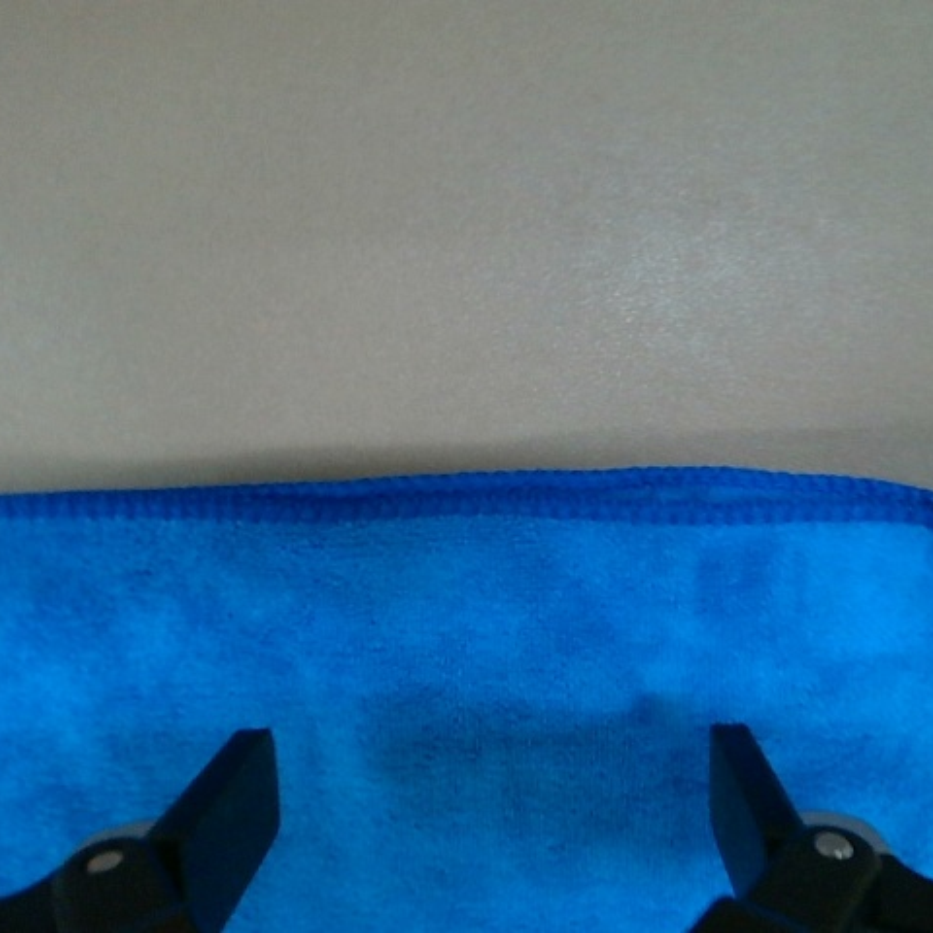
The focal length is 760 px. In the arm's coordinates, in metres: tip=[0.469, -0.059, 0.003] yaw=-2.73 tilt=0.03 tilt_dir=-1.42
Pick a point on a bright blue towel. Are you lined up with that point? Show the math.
Bright blue towel: pixel (488, 661)
Going straight down, the gripper lands at: (494, 735)
Gap right in the image ≈ 0.000 m
Gap up in the image ≈ 0.017 m
Image right, in the arm's axes = (cos(yaw), sin(yaw)) = (cos(-2.73), sin(-2.73)) = (-0.916, -0.400)
Image up, in the arm's axes = (-sin(yaw), cos(yaw)) = (0.400, -0.916)
Move = gap right × image right + gap up × image up = 0.000 × (-0.916, -0.400) + 0.017 × (0.400, -0.916) = (0.007, -0.016) m
New position = tip + move = (0.469, -0.059) + (0.007, -0.016) = (0.476, -0.075) m
Length of the move = √(0.007² + (-0.016)²) = 0.017 m
Lined up (within 0.02 m)? 0.017 < 0.02, so yes
